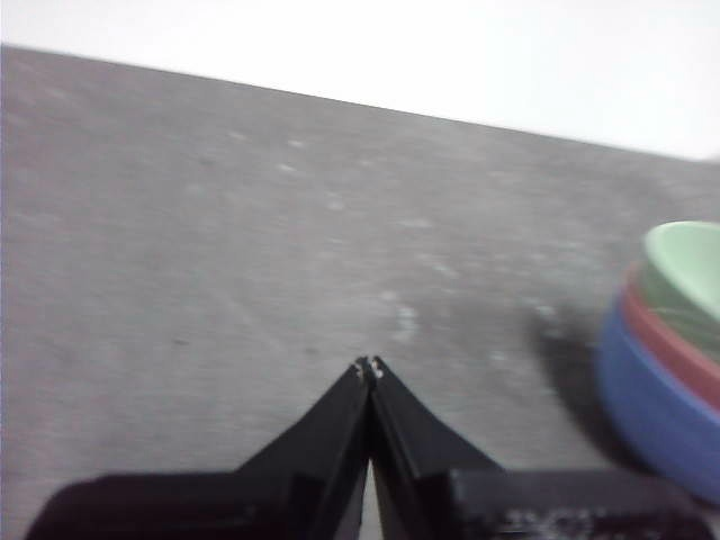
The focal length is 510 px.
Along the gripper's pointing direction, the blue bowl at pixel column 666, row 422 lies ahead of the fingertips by 3.7 in.
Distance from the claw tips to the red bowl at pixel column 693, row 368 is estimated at 7.1 in.
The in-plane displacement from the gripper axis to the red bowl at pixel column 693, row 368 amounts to 5.8 in to the right and 2.0 in down.
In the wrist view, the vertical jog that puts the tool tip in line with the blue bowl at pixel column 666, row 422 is 3.3 in down.
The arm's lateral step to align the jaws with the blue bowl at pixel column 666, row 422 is 5.7 in to the right.
